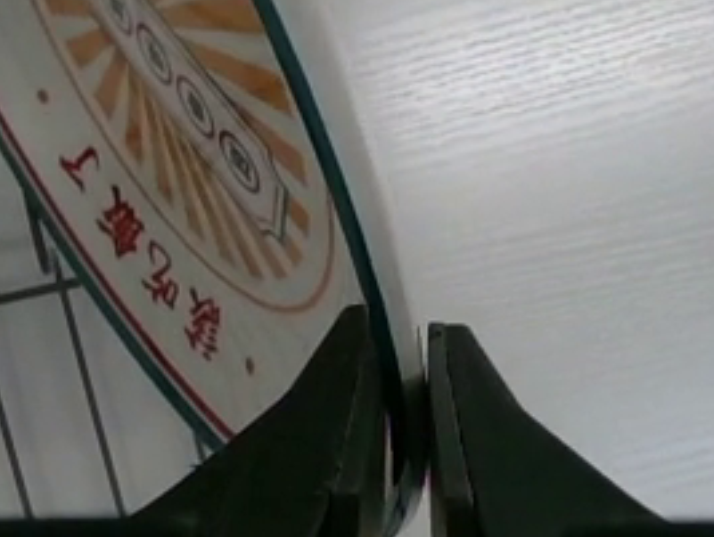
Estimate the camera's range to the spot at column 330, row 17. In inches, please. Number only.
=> 14.0
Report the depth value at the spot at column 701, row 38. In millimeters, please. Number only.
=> 361
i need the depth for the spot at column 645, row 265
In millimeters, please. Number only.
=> 375
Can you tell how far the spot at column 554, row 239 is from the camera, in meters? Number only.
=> 0.371
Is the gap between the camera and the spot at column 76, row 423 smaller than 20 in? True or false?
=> true
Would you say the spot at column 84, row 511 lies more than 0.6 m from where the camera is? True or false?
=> false
